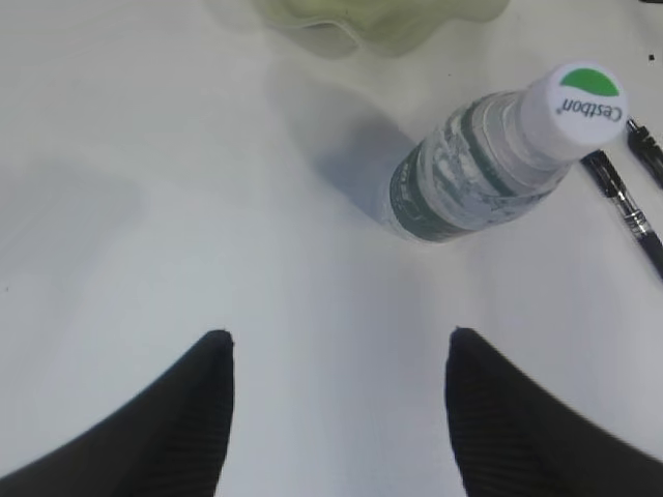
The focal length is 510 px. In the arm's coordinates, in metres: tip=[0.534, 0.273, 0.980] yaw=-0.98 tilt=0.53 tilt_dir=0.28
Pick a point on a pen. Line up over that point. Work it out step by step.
Pen: at (597, 163)
Going straight down, the gripper lands at: (281, 324)
Gap right in the image ≈ 0.217 m
Gap up in the image ≈ 0.111 m
Image right, in the arm's axes = (cos(yaw), sin(yaw)) = (cos(-0.98), sin(-0.98)) = (0.557, -0.830)
Image up, in the arm's axes = (-sin(yaw), cos(yaw)) = (0.830, 0.557)
Move = gap right · image right + gap up · image up = 0.217 · (0.557, -0.830) + 0.111 · (0.830, 0.557) = (0.213, -0.118) m
New position = tip + move = (0.534, 0.273) + (0.213, -0.118) = (0.747, 0.155) m
Distance to move = √(0.213² + (-0.118)²) = 0.244 m
Already lined up (within 0.02 m)? 0.244 ≥ 0.02, so no
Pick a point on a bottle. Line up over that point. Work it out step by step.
Bottle: at (508, 147)
Going straight down, the gripper lands at: (281, 324)
Gap right in the image ≈ 0.074 m
Gap up in the image ≈ 0.073 m
Image right, in the arm's axes = (cos(yaw), sin(yaw)) = (cos(-0.98), sin(-0.98)) = (0.557, -0.830)
Image up, in the arm's axes = (-sin(yaw), cos(yaw)) = (0.830, 0.557)
Move = gap right · image right + gap up · image up = 0.074 · (0.557, -0.830) + 0.073 · (0.830, 0.557) = (0.102, -0.021) m
New position = tip + move = (0.534, 0.273) + (0.102, -0.021) = (0.636, 0.252) m
Distance to move = √(0.102² + (-0.021)²) = 0.104 m
Already lined up (within 0.02 m)? 0.104 ≥ 0.02, so no
